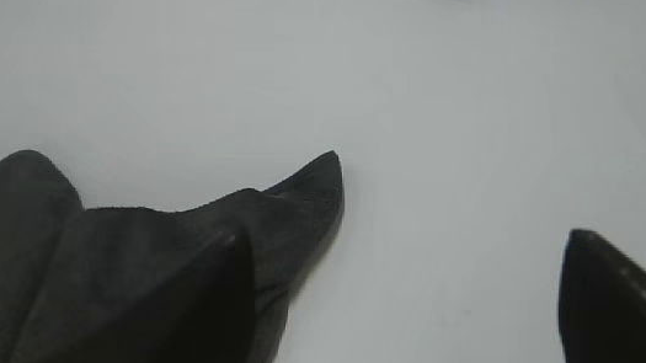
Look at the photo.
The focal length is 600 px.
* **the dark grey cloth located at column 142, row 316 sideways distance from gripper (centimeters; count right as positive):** -3.8
